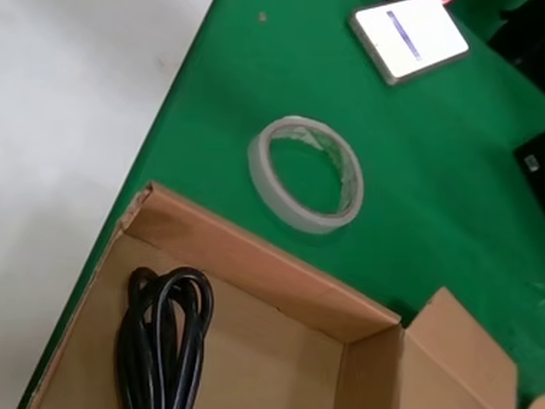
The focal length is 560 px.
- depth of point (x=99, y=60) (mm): 367
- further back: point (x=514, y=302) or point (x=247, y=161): point (x=514, y=302)
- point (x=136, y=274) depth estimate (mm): 314
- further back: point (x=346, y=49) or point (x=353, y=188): point (x=346, y=49)
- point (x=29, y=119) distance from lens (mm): 322
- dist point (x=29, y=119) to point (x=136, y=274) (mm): 110
